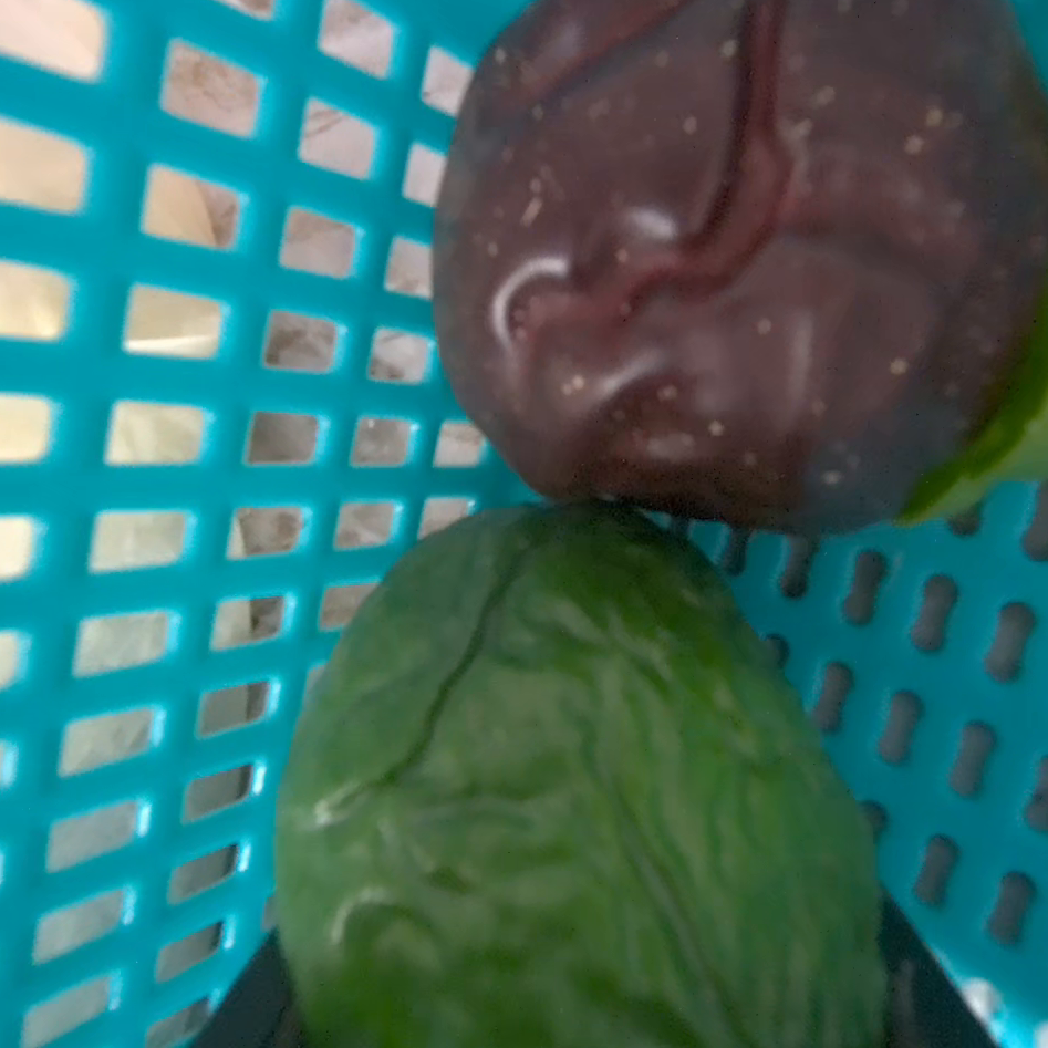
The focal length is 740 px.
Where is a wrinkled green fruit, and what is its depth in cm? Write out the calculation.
Location: (493, 711)
Edges: (279, 803), (854, 803)
Apparent size = 854 - 279 = 575 px
Physical size: about 5.3 cm
Depth = focal length * physical size / apparent size = 740 * 5.3 / 575 = 6.8 cm
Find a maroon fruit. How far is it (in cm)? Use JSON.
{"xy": [751, 199], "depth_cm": 6.2}
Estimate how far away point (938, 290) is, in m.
0.061
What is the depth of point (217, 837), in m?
0.104
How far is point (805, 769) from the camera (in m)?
0.069
